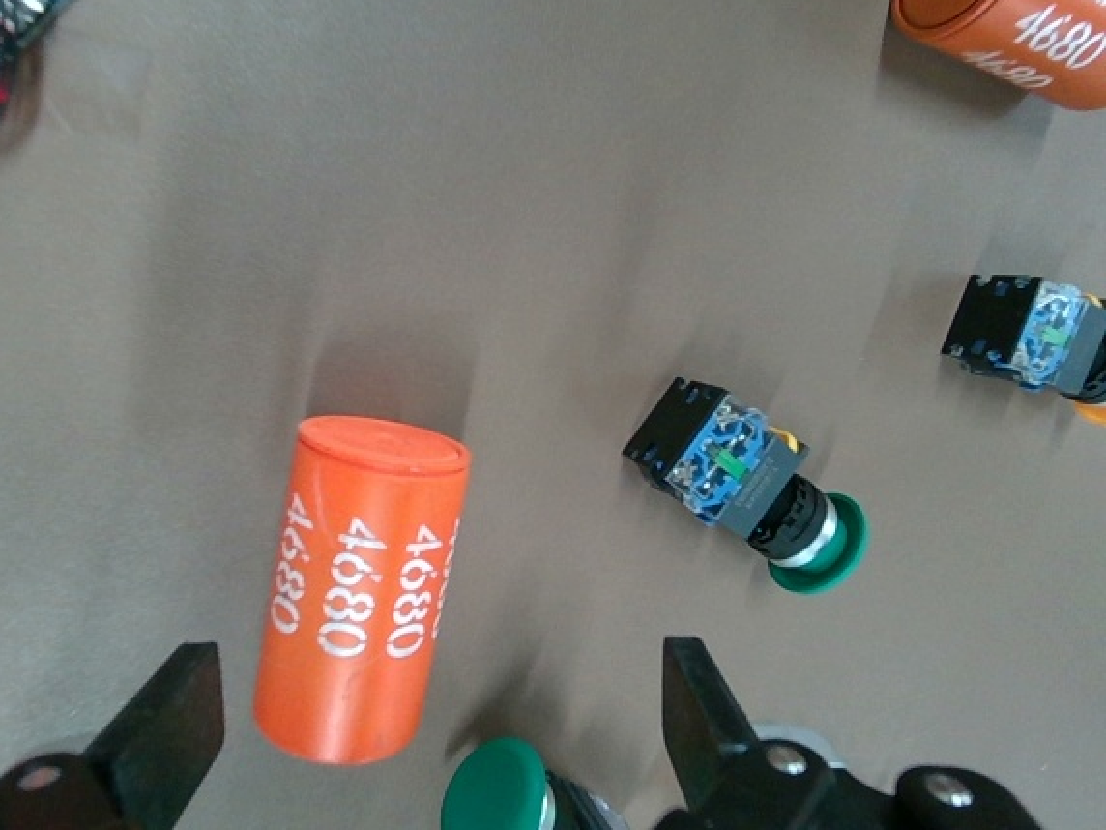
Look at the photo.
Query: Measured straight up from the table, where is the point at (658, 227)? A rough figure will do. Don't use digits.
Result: Zero centimetres
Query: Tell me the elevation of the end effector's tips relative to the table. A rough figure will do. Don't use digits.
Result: Seven centimetres
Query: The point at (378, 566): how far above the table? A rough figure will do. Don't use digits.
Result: Four centimetres
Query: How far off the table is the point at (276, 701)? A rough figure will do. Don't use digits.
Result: Three centimetres
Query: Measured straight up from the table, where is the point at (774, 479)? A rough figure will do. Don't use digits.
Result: Three centimetres
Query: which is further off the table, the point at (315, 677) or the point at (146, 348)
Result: The point at (315, 677)
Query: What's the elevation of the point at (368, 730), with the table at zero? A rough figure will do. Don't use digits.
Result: Four centimetres
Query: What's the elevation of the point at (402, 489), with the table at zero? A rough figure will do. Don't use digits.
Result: Four centimetres
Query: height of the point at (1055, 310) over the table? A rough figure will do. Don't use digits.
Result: Three centimetres
